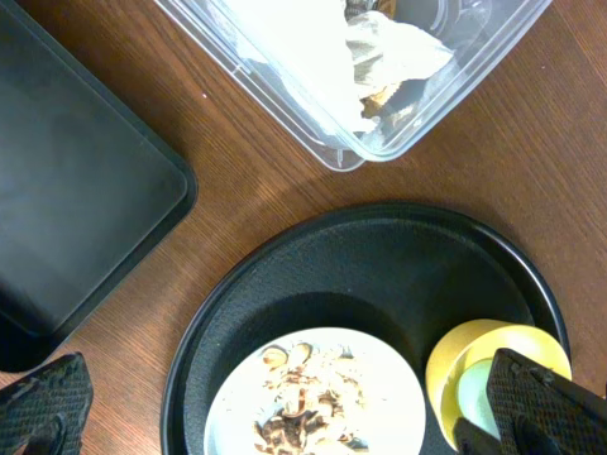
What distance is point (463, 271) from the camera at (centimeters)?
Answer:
Somewhere near 36.2 centimeters.
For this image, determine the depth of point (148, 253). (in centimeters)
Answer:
That's 30.1 centimeters.
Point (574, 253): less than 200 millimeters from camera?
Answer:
No
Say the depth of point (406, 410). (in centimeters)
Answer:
I'd estimate 35.6 centimeters.
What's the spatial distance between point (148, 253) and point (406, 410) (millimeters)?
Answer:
Approximately 253 millimeters.
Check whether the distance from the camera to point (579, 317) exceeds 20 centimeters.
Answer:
Yes
